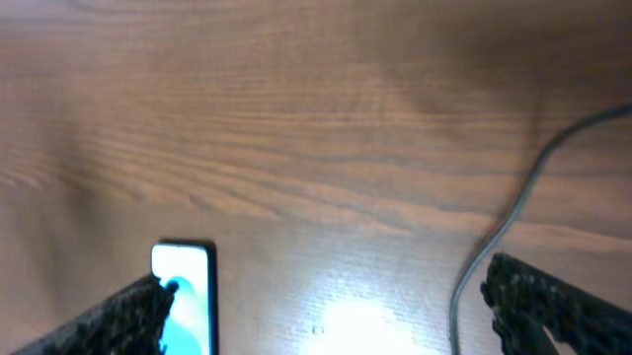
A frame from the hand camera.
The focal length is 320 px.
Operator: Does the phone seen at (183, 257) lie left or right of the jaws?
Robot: Left
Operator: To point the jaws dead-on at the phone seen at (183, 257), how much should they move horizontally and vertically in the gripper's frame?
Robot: 4.9 inches left, 4.9 inches down
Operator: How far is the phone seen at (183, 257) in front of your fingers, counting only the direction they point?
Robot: 6.7 inches
